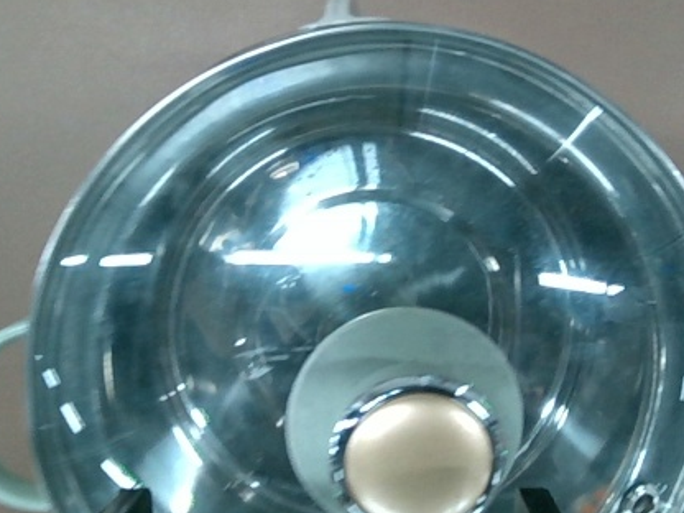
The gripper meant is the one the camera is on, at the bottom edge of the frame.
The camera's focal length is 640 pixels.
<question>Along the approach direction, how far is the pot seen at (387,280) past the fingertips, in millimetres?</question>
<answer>45 mm</answer>
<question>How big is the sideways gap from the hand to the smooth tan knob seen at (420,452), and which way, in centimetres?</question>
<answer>2.2 cm to the right</answer>
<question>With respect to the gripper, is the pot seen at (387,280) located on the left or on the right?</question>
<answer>right</answer>
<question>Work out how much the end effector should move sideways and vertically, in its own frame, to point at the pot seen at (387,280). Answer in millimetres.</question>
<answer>14 mm to the right and 53 mm up</answer>
